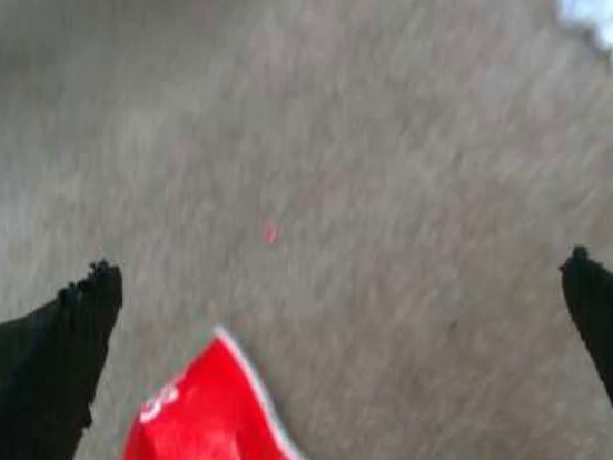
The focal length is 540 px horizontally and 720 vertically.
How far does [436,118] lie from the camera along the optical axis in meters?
0.35

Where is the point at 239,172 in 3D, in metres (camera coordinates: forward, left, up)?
(0.360, 0.044, 0.027)

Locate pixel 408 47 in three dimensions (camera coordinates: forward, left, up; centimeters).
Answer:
(37.7, -6.9, 9.2)

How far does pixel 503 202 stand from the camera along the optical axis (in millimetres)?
317

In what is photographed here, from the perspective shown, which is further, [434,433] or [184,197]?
[184,197]

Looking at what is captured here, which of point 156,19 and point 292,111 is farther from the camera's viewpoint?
point 156,19

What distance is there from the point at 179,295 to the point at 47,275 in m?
0.10

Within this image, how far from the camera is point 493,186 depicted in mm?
323

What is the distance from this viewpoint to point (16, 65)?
17.41 inches

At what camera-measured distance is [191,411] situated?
0.867 feet

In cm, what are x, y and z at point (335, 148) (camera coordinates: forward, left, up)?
(35.4, -1.8, 3.9)

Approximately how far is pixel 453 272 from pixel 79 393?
239mm

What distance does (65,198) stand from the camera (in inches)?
14.84

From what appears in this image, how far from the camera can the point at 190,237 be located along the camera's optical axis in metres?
0.34

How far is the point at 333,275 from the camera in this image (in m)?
0.32

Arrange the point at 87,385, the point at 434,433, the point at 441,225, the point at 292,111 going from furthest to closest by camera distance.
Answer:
the point at 292,111
the point at 441,225
the point at 434,433
the point at 87,385

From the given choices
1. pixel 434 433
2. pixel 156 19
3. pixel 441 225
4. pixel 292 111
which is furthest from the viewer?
pixel 156 19

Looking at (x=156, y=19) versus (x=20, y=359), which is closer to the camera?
(x=20, y=359)

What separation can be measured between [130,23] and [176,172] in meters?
0.13

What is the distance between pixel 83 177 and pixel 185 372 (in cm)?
16.3

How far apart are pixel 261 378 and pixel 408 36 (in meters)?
0.20

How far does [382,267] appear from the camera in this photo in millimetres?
314

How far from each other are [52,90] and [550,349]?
1.231 feet
